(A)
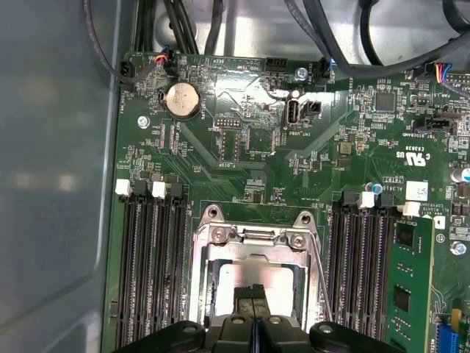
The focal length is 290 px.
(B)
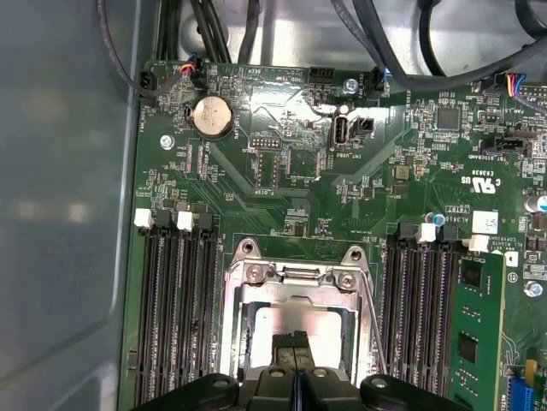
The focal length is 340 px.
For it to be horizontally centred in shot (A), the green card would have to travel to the left.
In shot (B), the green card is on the right.
